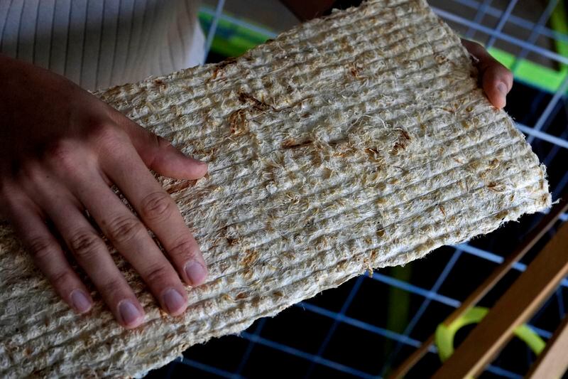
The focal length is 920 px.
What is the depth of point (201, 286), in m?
0.404
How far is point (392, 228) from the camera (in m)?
0.423
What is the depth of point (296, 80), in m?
0.460
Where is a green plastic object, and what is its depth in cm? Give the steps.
Location: (476, 318)
Opposite edges: (436, 332), (545, 343)
Size in the image = √((545 - 436)² + (343 - 332)²) = 110 px
Real size ≈ 8.0 cm
Distance from the camera = focal length × real size / size in the image = 920 × 8.0 / 110 = 66.9 cm
